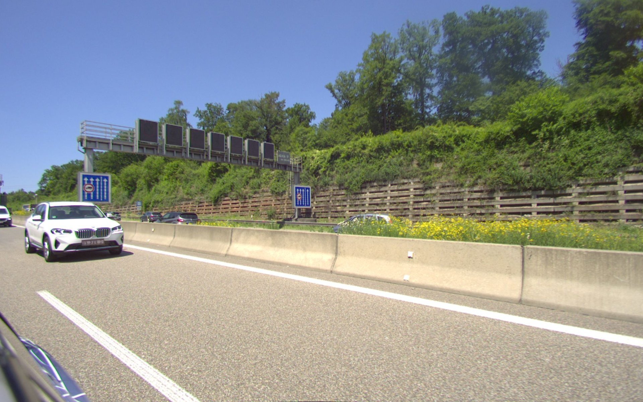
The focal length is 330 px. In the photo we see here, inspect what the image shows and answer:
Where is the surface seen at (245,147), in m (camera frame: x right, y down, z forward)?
(-6.59, -4.76, 31.08)

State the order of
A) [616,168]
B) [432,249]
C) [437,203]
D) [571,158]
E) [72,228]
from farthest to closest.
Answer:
[437,203], [571,158], [616,168], [72,228], [432,249]

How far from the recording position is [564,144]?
945 inches

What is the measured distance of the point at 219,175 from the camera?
53321 millimetres

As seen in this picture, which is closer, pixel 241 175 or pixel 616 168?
pixel 616 168

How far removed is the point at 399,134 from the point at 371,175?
15.4 ft

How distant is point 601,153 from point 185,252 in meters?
26.5

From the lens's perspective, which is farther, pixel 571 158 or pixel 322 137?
pixel 322 137

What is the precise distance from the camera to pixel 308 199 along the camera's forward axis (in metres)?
36.9

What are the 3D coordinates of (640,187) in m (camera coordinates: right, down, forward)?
(20.17, -0.74, 20.83)

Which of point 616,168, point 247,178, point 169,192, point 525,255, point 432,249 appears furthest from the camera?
point 169,192

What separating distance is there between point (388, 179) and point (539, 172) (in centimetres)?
1240

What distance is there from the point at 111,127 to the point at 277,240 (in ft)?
65.7

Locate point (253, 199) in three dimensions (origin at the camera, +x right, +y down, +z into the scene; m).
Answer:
(-8.70, 0.01, 46.13)

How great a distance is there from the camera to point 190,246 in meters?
11.1

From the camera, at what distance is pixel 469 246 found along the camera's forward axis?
18.0 feet

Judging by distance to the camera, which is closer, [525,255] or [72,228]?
[525,255]

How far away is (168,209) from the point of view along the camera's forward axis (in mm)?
62235

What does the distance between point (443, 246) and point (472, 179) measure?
2428 centimetres

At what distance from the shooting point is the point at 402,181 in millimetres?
31603

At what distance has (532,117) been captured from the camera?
24640 millimetres

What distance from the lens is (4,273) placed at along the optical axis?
304 inches

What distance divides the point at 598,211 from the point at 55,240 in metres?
29.1
